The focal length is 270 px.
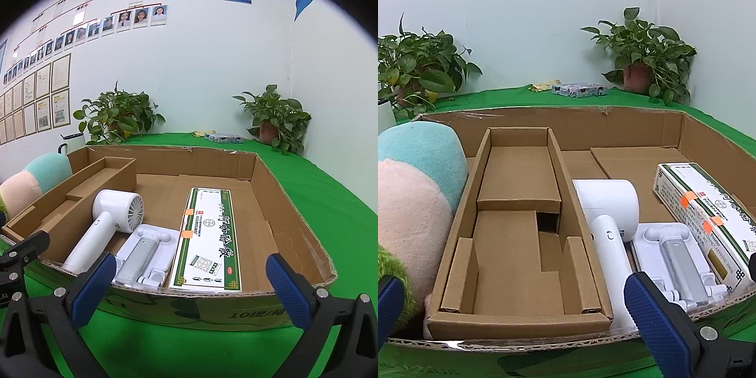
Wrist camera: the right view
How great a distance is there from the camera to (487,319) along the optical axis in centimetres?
9.0

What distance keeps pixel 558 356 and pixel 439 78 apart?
2.743ft

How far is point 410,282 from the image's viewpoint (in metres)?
0.095

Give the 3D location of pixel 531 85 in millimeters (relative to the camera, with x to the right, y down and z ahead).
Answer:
(-134, -427, 1040)

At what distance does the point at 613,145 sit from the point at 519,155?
19.0cm

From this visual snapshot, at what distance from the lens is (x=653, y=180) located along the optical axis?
1.111ft

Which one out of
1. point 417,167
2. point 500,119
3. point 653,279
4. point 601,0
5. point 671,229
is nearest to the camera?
point 417,167

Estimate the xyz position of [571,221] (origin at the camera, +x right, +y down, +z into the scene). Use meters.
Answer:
(0.003, 0.021, 0.174)

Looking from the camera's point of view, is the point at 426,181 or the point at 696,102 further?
the point at 696,102

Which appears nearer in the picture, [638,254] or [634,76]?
[638,254]

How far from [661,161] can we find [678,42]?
763 millimetres

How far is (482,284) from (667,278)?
13.0 centimetres

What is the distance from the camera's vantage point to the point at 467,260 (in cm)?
11.9

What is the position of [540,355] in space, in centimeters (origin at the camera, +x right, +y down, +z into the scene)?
(-0.7, 6.3, 8.6)

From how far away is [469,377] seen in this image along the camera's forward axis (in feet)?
0.316

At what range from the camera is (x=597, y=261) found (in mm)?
128

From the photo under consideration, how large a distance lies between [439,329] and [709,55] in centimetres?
104.8

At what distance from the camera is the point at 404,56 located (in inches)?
26.46

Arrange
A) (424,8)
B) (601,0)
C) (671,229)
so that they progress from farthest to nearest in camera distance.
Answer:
(601,0) > (424,8) > (671,229)

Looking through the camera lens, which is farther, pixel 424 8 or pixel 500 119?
pixel 424 8

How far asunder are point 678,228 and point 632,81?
93.5cm

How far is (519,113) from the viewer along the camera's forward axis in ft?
1.225

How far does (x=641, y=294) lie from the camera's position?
0.096 meters
